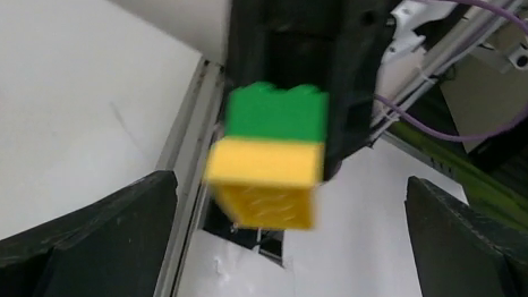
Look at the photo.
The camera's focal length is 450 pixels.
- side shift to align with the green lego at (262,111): 9mm left
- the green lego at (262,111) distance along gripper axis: 22mm
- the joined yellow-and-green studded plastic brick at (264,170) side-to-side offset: 7mm left
